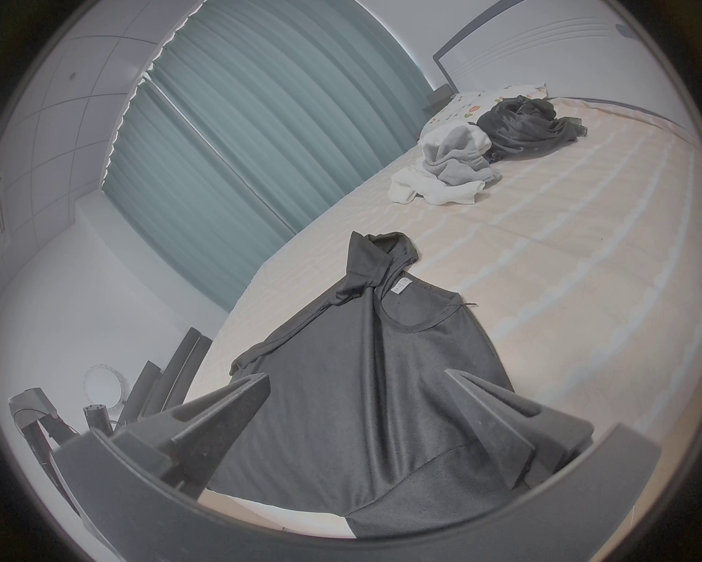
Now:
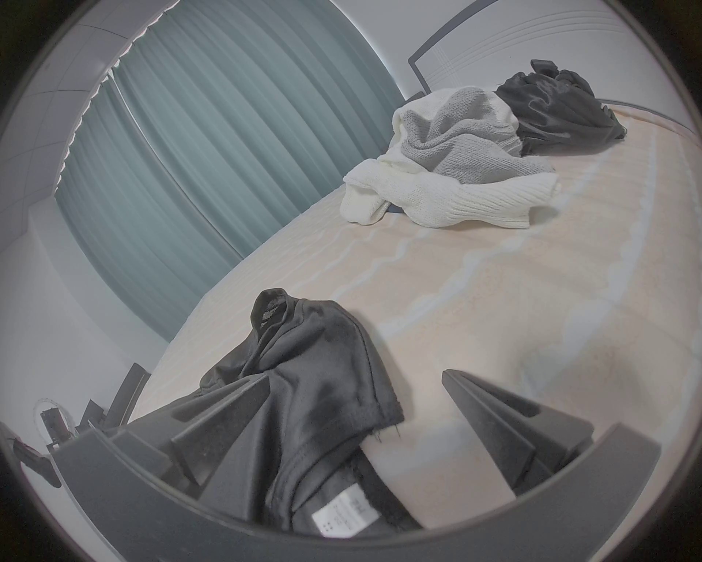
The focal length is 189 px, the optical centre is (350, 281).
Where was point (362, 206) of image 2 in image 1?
[402, 193]
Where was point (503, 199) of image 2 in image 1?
[459, 193]
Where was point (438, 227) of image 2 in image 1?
[437, 205]
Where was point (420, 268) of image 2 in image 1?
[428, 221]
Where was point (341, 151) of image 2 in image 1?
[377, 136]
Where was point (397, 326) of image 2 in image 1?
[417, 240]
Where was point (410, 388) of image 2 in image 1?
[420, 253]
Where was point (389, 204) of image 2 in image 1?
[416, 193]
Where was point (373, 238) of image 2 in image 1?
[408, 210]
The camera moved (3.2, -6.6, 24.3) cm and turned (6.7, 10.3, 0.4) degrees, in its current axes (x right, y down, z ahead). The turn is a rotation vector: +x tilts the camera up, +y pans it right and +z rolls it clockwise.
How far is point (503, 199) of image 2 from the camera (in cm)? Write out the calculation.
Same point in image 1: (459, 193)
Lens distortion: too large to triangulate
Estimated depth ≈ 10.9 cm
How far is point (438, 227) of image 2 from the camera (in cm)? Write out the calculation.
Same point in image 1: (437, 205)
Lens distortion: too large to triangulate
Estimated depth ≈ 17.6 cm
